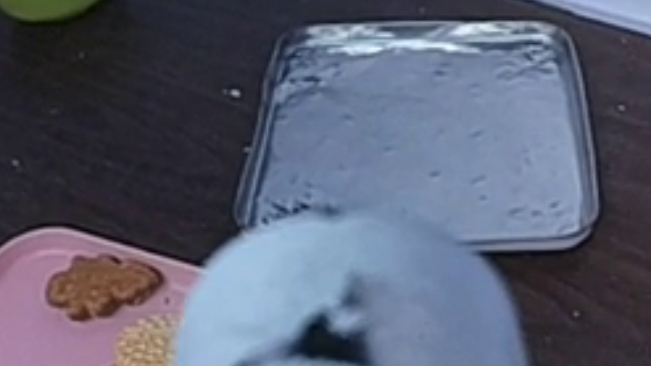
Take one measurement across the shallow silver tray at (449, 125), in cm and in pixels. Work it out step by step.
Physical span ≈ 18.8 cm
Edge pixels: (256, 135), (589, 135)
Span in pixels = 589 - 256 = 333 px
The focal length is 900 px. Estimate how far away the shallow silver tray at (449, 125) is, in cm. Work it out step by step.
Depth = focal length * physical span / span in pixels = 900 * 18.8 / 333 = 50.8 cm
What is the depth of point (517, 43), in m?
0.561
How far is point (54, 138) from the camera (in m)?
0.528
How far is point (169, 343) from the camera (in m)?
0.387
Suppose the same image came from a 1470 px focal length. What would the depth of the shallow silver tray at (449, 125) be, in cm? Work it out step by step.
Depth = focal length * physical span / span in pixels = 1470 * 18.8 / 333 = 83.0 cm
